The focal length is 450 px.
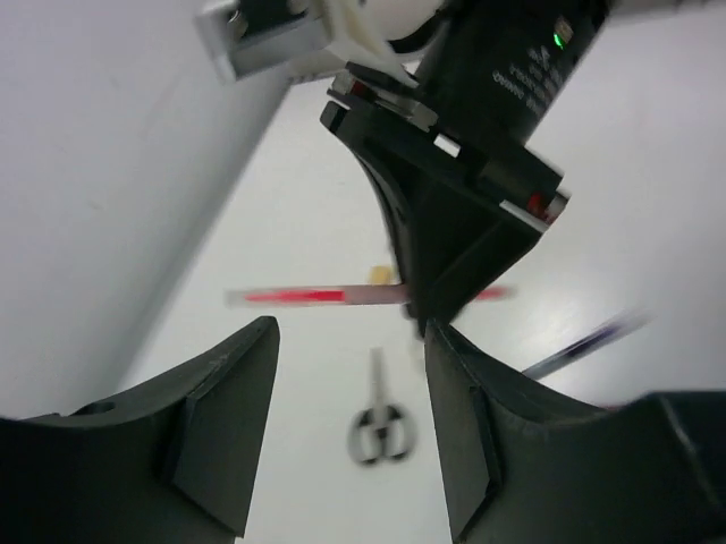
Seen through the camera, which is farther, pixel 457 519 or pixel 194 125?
pixel 194 125

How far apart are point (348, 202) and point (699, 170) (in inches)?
15.61

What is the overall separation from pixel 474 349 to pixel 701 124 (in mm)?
511

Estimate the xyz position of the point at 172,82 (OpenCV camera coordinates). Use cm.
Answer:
(-31.3, -31.7, 71.2)

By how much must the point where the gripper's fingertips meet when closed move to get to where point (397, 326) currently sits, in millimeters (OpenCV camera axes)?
(39, 36, 323)

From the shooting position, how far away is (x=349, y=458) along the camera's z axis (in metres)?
0.415

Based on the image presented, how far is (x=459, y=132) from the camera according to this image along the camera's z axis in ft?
0.503

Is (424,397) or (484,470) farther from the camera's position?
(424,397)

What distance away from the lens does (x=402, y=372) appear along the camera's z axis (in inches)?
17.40

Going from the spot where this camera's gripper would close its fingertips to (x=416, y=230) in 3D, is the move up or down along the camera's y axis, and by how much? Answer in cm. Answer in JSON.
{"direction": "up", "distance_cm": 3.6}

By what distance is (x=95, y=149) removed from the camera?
2.012 feet

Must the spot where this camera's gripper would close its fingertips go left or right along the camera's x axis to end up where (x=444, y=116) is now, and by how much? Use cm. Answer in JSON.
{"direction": "right", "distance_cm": 3.2}

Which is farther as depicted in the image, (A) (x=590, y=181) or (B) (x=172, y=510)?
(A) (x=590, y=181)

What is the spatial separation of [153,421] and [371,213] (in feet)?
1.738

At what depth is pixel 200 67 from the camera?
0.756m

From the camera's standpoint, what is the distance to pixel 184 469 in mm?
76

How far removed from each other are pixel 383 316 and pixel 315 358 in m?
0.089

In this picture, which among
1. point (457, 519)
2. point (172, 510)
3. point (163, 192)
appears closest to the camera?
point (172, 510)

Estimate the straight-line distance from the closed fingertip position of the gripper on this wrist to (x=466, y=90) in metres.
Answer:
0.095

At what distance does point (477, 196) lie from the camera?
0.175 meters

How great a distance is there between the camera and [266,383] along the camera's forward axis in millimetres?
136

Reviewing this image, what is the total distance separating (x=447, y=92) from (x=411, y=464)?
32.8 cm

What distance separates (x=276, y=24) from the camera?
135 mm

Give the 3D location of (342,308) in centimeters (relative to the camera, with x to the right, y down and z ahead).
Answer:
(-2.8, 3.6, 51.6)

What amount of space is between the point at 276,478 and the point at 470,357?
391mm

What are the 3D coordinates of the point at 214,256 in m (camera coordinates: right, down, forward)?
(-0.227, -0.032, 0.664)

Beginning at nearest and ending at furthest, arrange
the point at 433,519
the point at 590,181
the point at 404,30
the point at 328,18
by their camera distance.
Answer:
the point at 328,18 → the point at 433,519 → the point at 590,181 → the point at 404,30
